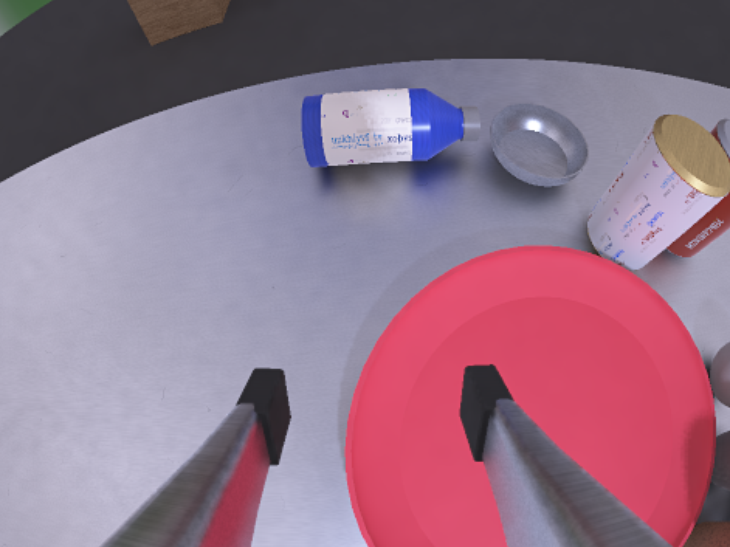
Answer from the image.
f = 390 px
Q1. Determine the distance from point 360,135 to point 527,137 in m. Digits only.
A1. 0.157

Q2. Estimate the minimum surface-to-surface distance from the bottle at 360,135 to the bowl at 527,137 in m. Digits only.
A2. 0.011

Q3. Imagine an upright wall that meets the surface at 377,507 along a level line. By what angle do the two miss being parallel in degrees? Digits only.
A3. 60

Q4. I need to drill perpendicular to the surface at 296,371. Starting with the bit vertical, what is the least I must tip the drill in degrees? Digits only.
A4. 0

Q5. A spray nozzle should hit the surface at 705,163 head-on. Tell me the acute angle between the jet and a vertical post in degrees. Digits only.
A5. 0

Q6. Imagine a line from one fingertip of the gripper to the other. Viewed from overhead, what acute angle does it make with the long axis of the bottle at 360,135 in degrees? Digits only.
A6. 1

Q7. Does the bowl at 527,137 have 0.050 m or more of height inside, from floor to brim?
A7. no

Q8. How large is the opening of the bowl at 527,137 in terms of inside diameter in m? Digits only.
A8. 0.084

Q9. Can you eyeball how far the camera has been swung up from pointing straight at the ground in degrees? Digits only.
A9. 24

